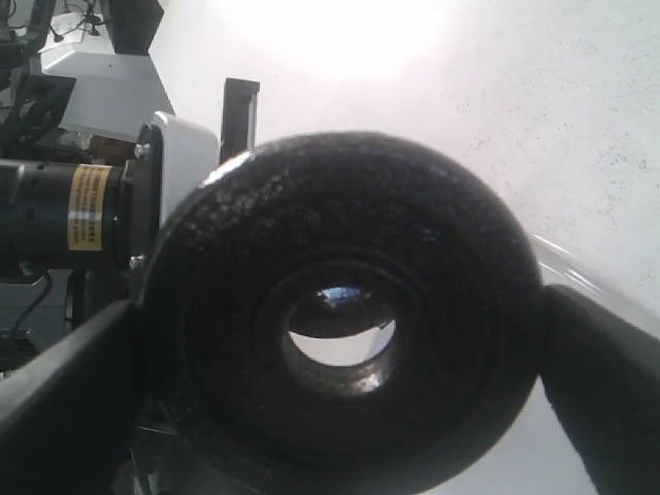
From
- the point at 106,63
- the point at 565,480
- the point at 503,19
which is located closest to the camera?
the point at 565,480

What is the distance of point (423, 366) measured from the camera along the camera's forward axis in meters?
0.101

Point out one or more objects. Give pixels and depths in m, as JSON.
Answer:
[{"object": "small round black iron plate", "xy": [341, 201], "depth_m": 0.093}]

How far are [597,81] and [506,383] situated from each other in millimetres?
291

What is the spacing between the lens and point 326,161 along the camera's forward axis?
92mm

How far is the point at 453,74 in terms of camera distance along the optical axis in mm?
420

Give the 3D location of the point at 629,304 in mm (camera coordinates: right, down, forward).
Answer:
(167, 45, 285)

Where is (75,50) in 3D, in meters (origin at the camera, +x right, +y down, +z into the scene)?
(-0.631, -0.432, 1.279)

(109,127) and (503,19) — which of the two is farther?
(109,127)

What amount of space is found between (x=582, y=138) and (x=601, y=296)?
10.1cm

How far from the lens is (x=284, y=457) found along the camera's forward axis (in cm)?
6.1

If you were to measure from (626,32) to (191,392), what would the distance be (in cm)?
34.4

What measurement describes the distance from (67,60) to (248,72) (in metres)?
0.810

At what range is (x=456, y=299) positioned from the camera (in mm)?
97

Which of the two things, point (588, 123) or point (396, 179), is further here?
point (588, 123)

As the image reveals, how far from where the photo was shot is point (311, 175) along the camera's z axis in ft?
0.300

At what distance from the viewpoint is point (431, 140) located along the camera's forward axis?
0.421 m

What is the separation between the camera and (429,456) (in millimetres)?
60
